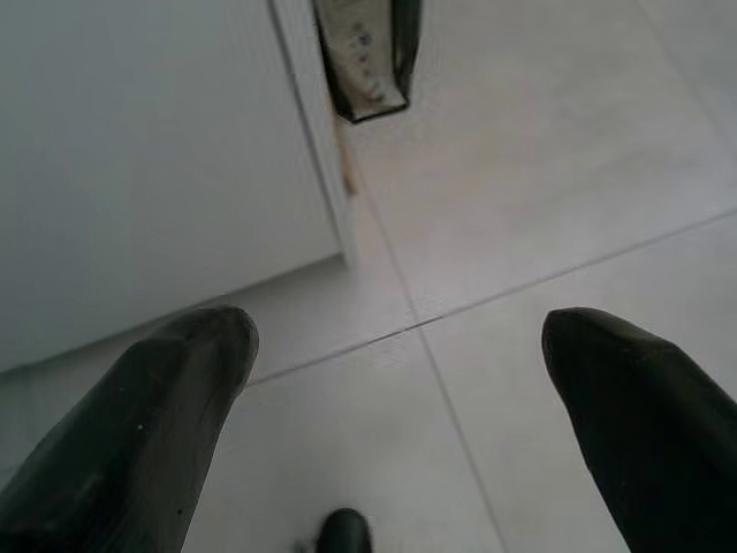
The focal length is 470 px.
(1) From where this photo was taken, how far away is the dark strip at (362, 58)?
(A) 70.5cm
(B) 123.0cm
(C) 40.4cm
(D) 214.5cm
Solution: A
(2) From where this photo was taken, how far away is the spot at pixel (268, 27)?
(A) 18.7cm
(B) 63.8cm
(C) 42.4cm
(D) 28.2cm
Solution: D
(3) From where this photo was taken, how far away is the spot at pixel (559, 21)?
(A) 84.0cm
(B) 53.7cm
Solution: A
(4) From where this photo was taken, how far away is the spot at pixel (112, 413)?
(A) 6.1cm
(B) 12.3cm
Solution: A
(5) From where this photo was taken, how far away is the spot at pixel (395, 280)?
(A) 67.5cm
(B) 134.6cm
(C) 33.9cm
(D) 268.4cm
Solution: A
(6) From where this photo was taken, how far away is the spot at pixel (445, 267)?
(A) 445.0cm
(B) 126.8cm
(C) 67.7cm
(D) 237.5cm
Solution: C
